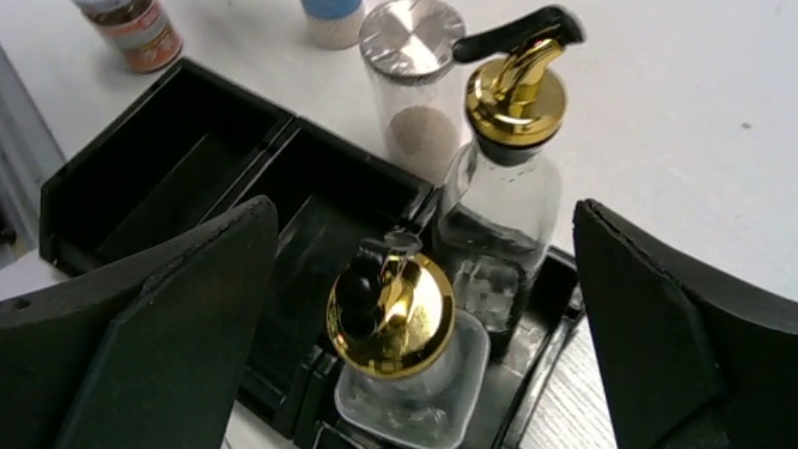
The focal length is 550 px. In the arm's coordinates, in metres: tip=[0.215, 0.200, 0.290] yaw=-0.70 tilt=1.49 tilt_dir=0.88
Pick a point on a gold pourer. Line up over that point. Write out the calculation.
Gold pourer: at (514, 97)
Where the gripper would land: (446, 399)
Error right in the image ≈ 0.028 m
Error up in the image ≈ 0.049 m
Image right, in the arm's axes = (cos(yaw), sin(yaw)) = (cos(-0.70), sin(-0.70)) = (0.765, -0.644)
Image up, in the arm's axes = (-sin(yaw), cos(yaw)) = (0.644, 0.765)
Move = error right × image right + error up × image up = 0.028 × (0.765, -0.644) + 0.049 × (0.644, 0.765) = (0.053, 0.019) m
Goal = tip + move = (0.215, 0.200) + (0.053, 0.019) = (0.268, 0.219) m
Length of the move = √(0.053² + 0.019²) = 0.056 m
Lined up to begin with (within 0.02 m)? 0.056 ≥ 0.02, so no
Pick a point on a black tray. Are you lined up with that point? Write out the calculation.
Black tray: at (199, 147)
Where the gripper would land: (446, 399)
Error right in the image ≈ -0.221 m
Error up in the image ≈ 0.203 m
Image right, in the arm's axes = (cos(yaw), sin(yaw)) = (cos(-0.70), sin(-0.70)) = (0.765, -0.644)
Image up, in the arm's axes = (-sin(yaw), cos(yaw)) = (0.644, 0.765)
Move = error right × image right + error up × image up = -0.221 × (0.765, -0.644) + 0.203 × (0.644, 0.765) = (-0.038, 0.298) m
Goal = tip + move = (0.215, 0.200) + (-0.038, 0.298) = (0.177, 0.498) m
Length of the move = √((-0.038)² + 0.298²) = 0.300 m
Lined up (within 0.02 m)? 0.300 ≥ 0.02, so no
